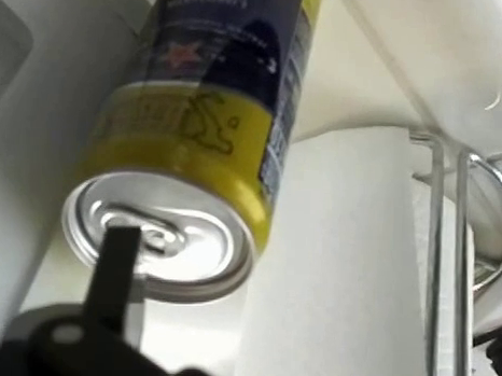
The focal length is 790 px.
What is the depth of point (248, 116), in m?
0.21
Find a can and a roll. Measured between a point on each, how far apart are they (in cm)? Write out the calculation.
Can: at (218, 38), depth ~ 22.6 cm
Roll: at (339, 291), depth ~ 29.4 cm
Offset in the image plane ~ 9.5 cm
Depth offset = 29.4 - 22.6 = 6.8 cm
Distance = sqrt(offset in the image plane**2 + depth offset**2) = sqrt(9.5**2 + 6.8**2) = 11.7 cm
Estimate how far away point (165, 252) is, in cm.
21.3
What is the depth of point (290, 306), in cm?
30.6
